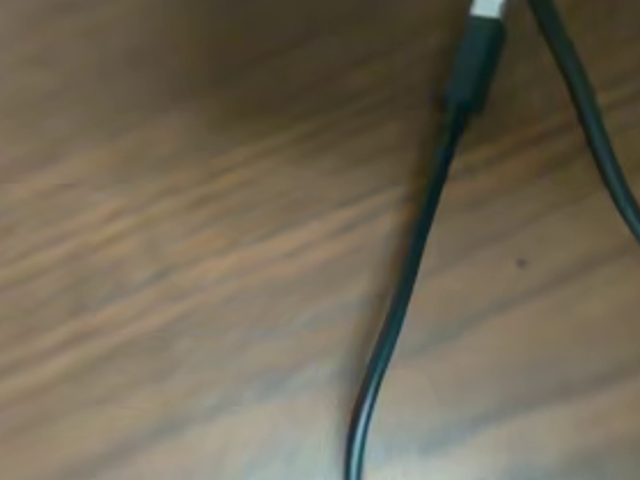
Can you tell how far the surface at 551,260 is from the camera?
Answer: Depth: 20.2 cm.
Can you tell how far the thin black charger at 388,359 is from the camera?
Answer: Depth: 20.5 cm.
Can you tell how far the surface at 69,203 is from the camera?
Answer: Depth: 21.5 cm.
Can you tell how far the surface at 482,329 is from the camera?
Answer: Depth: 20.3 cm.
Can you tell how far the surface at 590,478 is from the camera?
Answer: Depth: 19.9 cm.
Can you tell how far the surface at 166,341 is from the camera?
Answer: Depth: 21.1 cm.
